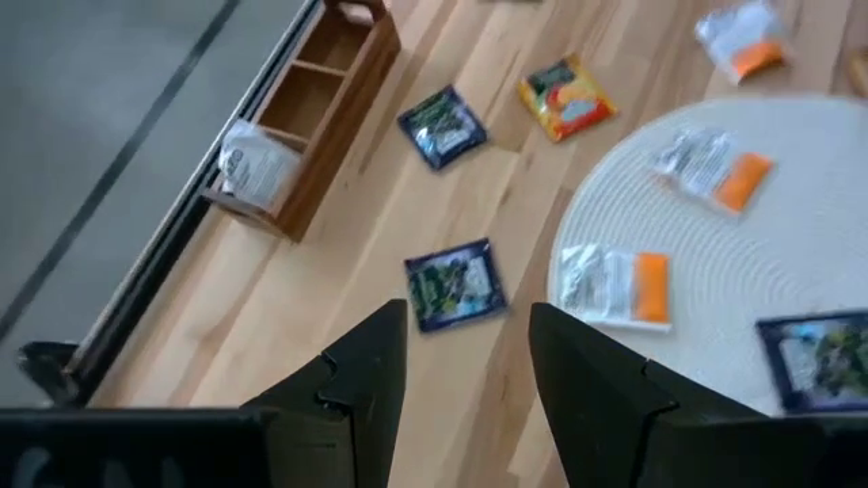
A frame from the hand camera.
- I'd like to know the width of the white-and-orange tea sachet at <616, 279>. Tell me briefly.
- Probably around 7.6 cm.
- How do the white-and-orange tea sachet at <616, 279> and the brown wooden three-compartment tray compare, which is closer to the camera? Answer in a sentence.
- That's the white-and-orange tea sachet.
